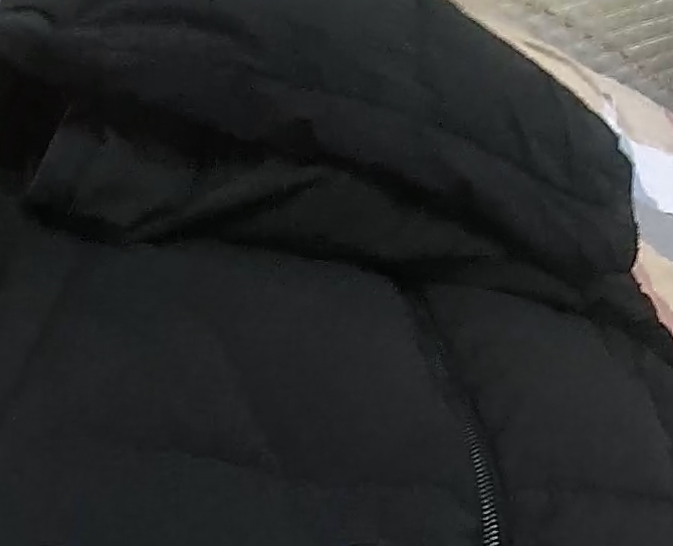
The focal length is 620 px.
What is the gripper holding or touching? No gripper is visible, so it can't be seen holding or touching anything.
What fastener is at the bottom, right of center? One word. Zipper
Say which is nearer to the lens: the black puffer jacket at x=218, y=399 or the spot at pixel x=607, y=184. Tell me briefly. The black puffer jacket at x=218, y=399 is nearer.
Could you estimate how far the spot at pixel x=15, y=254 is from the camera, in metres? Tell me briefly. That's 0.246 meters.
How much more distant than the spot at pixel x=167, y=175 is the spot at pixel x=583, y=212, in metres? Tell me briefly. by 0.081 meters
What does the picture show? A close-up of a black puffer jacket with a zipper, with some beige and white material and a ribbed surface at the upper right.
